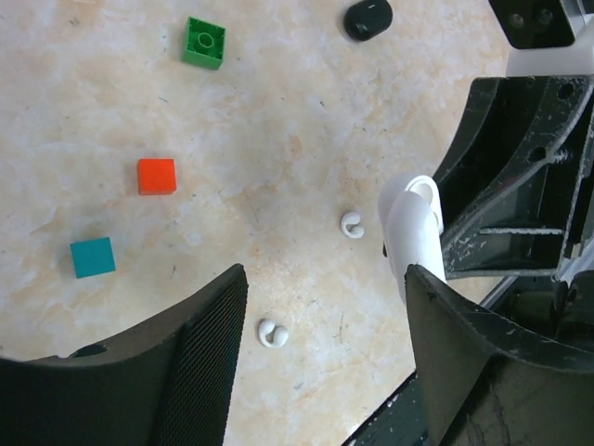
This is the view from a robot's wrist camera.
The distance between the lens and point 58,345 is 11.8 in.
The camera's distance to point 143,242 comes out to 13.0 in.
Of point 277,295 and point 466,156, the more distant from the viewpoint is point 277,295.
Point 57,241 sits 12.1 in from the camera.
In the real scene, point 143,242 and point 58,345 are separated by 3.7 in, point to point.
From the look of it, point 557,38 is 8.0 in from the camera.
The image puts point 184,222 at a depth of 13.6 in.
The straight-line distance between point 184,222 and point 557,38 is 11.5 in.
